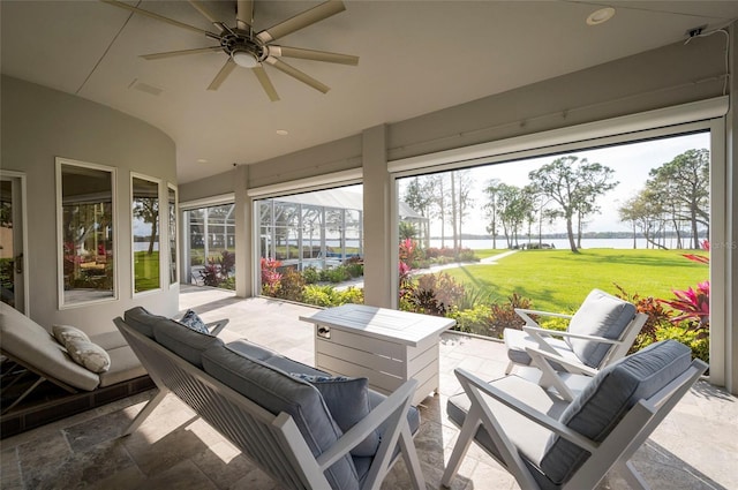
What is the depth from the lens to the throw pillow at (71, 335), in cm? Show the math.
Opposite edges: (52, 335), (88, 336)
Actual size across the line of sight ≈ 29.4 cm
Size in pixels = sqrt((88 - 52)^2 + (336 - 335)^2) = 36 px
Focal length ≈ 300 px
Distance = focal length * actual size / size in pixels = 300 * 29.4 / 36 = 245.0 cm
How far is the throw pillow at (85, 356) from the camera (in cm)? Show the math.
Opposite edges: (67, 341), (110, 367)
Actual size across the line of sight ≈ 36.7 cm
Size in pixels = sqrt((110 - 67)^2 + (367 - 341)^2) = 50 px
Distance = focal length * actual size / size in pixels = 300 * 36.7 / 50 = 220.2 cm
